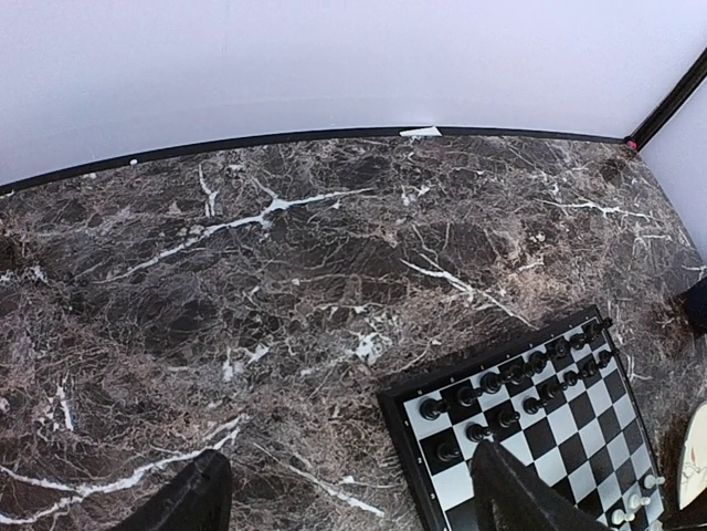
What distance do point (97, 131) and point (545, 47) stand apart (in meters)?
0.560

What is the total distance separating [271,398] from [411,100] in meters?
0.380

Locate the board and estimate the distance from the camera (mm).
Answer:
[563, 444], 285 mm

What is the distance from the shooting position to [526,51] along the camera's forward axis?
40.2 centimetres

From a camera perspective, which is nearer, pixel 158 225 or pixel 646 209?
pixel 158 225

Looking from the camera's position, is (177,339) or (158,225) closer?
(177,339)

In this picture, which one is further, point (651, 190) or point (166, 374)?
point (651, 190)

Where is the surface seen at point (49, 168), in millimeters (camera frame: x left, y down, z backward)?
(350, -116, -346)

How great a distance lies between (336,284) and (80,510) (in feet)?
0.979

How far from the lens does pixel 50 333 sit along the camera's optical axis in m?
0.263

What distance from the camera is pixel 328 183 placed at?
393mm

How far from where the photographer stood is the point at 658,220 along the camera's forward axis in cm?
51.4

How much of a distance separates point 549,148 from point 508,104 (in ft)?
0.325

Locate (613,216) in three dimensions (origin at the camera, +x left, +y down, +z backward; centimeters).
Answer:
(-41.4, -7.7, -47.9)

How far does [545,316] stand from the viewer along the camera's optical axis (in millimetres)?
367

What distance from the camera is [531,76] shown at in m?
0.445

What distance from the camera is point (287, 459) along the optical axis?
0.262m

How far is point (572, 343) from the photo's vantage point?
32.7cm
